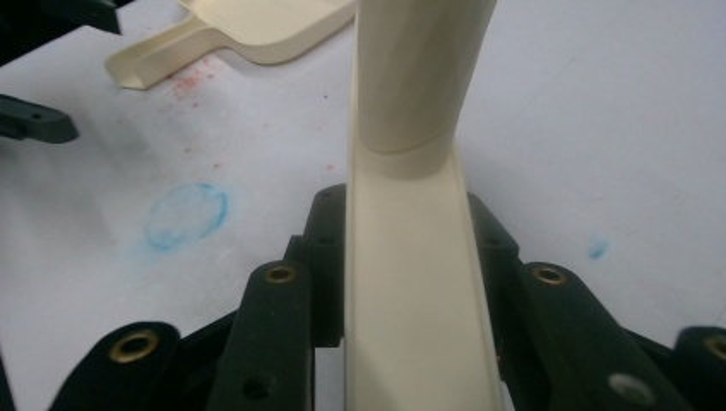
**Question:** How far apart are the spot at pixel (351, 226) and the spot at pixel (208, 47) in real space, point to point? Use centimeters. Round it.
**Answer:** ~28 centimeters

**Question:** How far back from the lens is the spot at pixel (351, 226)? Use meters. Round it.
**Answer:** ~0.08 meters

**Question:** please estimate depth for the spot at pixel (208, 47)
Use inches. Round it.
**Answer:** ~12 inches

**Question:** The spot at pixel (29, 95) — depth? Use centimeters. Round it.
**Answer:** ~31 centimeters

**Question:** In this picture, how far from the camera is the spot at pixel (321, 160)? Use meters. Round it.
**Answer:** ~0.22 meters

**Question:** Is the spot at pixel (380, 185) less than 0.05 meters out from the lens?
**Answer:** nope

